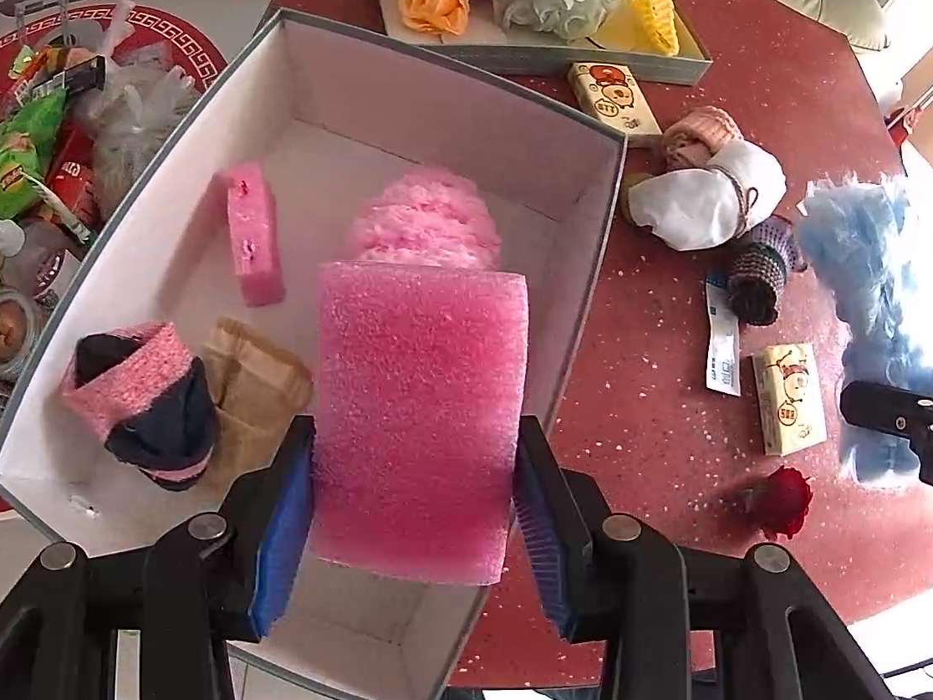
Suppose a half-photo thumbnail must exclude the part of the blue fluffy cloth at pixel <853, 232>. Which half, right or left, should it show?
Left
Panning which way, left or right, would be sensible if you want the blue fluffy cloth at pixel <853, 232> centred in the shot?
Right
